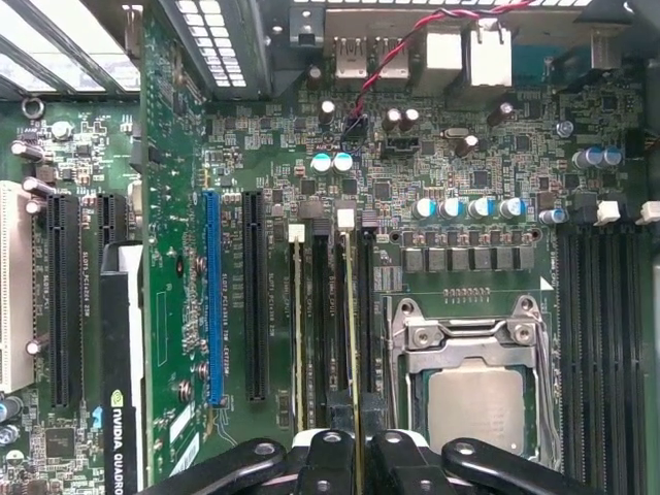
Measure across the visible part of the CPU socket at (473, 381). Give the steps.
Physical span: about 7.3 cm
Endpoints: (391, 383), (549, 380)
Span in pixels = sqrt((549 - 391)^2 + (383 - 380)^2) = 158 px
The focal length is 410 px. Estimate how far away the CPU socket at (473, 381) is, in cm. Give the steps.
Depth = focal length * physical span / span in pixels = 410 * 7.3 / 158 = 18.9 cm
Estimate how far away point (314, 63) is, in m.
0.176
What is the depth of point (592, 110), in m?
0.192
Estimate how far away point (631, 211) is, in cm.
17.4
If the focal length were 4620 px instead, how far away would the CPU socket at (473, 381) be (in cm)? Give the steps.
Depth = focal length * physical span / span in pixels = 4620 * 7.3 / 158 = 213.5 cm
